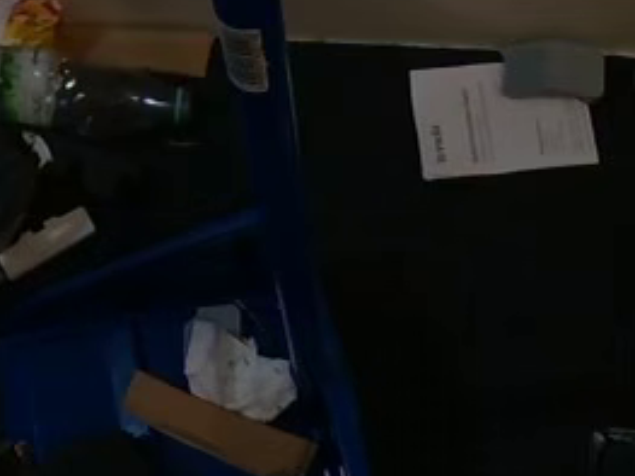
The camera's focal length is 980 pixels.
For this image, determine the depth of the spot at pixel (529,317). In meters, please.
Approx. 0.706 meters.

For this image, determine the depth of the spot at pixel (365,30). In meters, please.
Approx. 0.786 meters.

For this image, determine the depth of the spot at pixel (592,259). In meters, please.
Approx. 0.721 meters.

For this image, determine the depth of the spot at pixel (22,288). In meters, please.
Approx. 0.739 meters.

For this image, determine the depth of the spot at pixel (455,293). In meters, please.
Approx. 0.716 meters.

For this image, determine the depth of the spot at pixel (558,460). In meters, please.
Approx. 0.667 meters.

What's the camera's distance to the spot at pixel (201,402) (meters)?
Approx. 0.673 meters.

